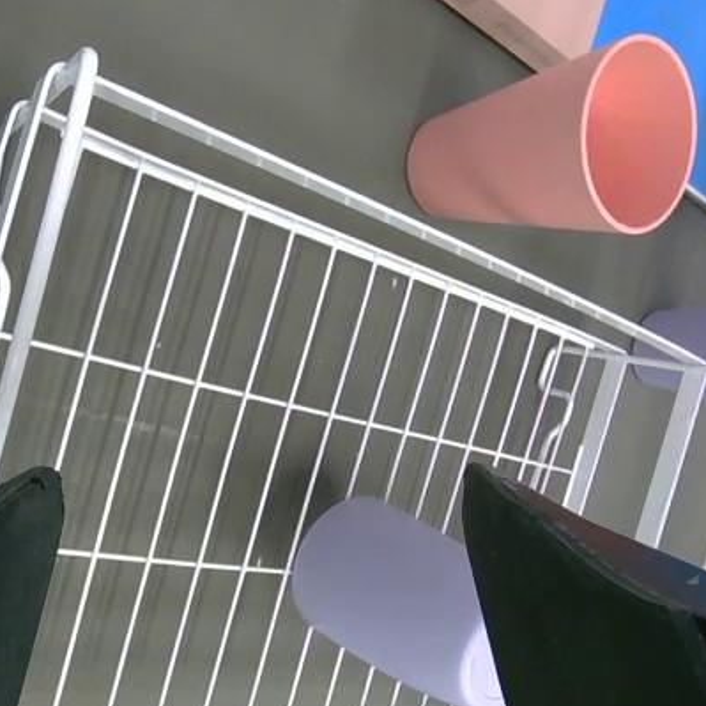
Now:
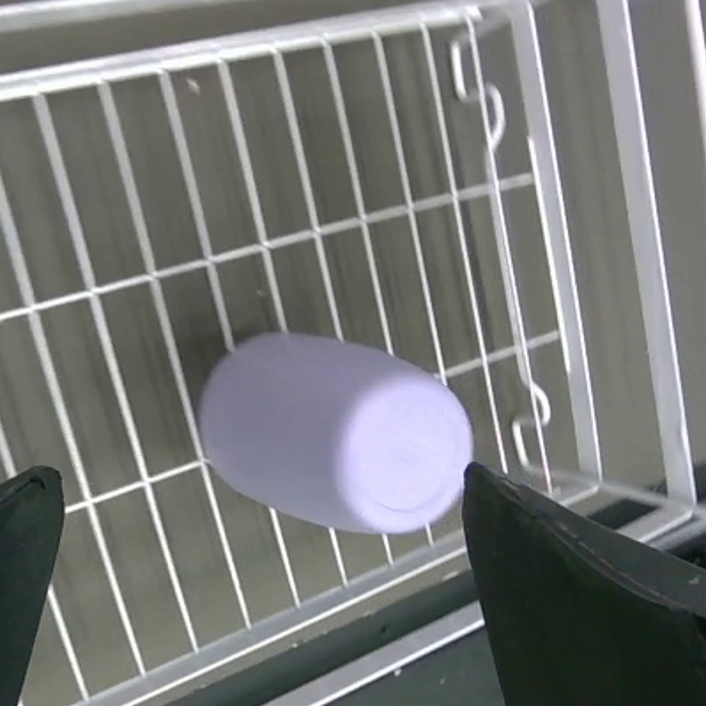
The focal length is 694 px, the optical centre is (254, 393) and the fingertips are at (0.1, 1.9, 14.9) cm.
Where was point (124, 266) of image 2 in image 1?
[281, 390]
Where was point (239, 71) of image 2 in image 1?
[417, 291]
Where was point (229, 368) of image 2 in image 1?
[339, 511]
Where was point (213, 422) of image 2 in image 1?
[310, 547]
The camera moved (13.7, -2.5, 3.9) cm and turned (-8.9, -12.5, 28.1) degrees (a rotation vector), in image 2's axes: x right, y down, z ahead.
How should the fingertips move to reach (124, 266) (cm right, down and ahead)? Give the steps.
Same point in image 1: (281, 390)
Lens distortion: small
With the camera's turn undone = (281, 390) rotated by (8.9, 12.5, -28.1) degrees = (400, 233)
Disparity in x = 400 - 124 = 276 px
Pixels from centre = 400 - 254 = 146 px
Depth = (focal length * move right - pixels from centre * move ahead) / disparity = (694 * 13.7 - 146 * 3.9) / 276 = (9507.8 - 569.4) / 276 = 8938.4 / 276 = 32.4 cm
Right of the camera = (x - centre x) * depth / focal length = (124 - 254) * 32.4 / 694 = -6.1 cm
Down from the camera = (y - centre y) * depth / focal length = (266 - 393) * 32.4 / 694 = -5.9 cm
Offset = (right, down, depth) - fingertips = (-6.1, -5.9, 32.4) - (0.1, 1.9, 14.9) = (-6.2, -7.8, 17.5) cm
Between the fingers? no
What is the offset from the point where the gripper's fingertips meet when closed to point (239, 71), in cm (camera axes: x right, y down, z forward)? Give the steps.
Same point in image 1: (417, 291)
Lens distortion: small
With the camera's turn undone = (417, 291) rotated by (8.9, 12.5, -28.1) degrees = (488, 57)
Disparity in x = 488 - 239 = 249 px
Pixels from centre = 488 - 254 = 234 px
Depth = (focal length * move right - pixels from centre * move ahead) / disparity = (694 * 13.7 - 234 * 3.9) / 249 = (9507.8 - 912.6) / 249 = 8595.2 / 249 = 34.5 cm
Right of the camera: about -0.8 cm
Down from the camera: about -16.2 cm
Offset = (right, down, depth) - fingertips = (-0.8, -16.2, 34.5) - (0.1, 1.9, 14.9) = (-0.9, -18.1, 19.6) cm
Between the fingers? no
